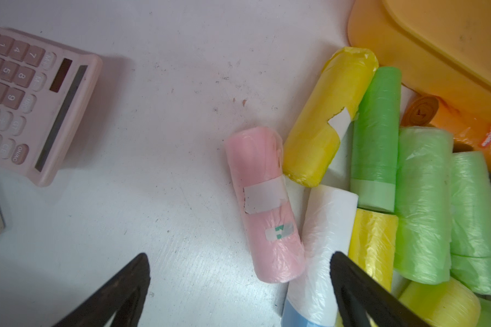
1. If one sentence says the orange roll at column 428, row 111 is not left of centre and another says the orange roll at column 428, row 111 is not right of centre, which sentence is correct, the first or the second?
the first
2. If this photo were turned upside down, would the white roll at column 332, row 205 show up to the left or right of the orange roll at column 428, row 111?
right
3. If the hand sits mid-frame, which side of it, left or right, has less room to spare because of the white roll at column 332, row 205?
right
